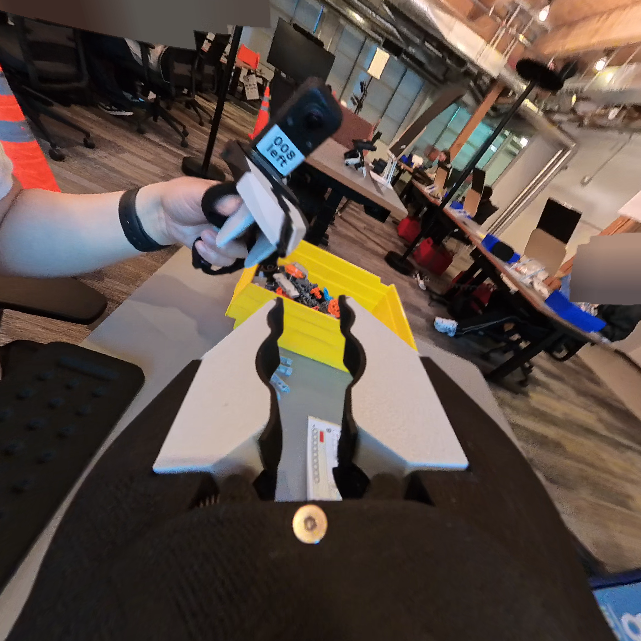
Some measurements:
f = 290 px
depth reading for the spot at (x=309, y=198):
199.2 centimetres
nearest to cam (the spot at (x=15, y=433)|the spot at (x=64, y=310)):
the spot at (x=15, y=433)
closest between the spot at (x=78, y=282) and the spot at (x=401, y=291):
the spot at (x=78, y=282)
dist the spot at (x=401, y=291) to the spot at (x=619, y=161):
523.6 centimetres
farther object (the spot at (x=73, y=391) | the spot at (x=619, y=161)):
the spot at (x=619, y=161)
